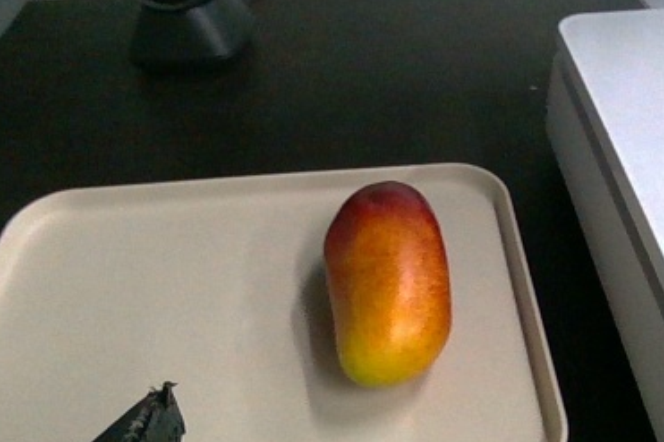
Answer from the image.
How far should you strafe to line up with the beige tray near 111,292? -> That's 16.8 centimetres left.
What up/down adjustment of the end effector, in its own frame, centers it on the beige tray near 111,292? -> The gripper should go 15.9 centimetres down.
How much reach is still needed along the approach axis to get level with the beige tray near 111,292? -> 25.3 centimetres forward.
